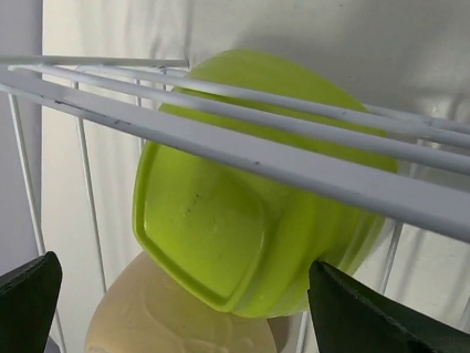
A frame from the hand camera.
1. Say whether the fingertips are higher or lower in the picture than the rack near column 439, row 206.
lower
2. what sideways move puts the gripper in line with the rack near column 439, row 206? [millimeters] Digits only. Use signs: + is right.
+38
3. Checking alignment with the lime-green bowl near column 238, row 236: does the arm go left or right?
right
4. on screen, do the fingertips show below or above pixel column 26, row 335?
above
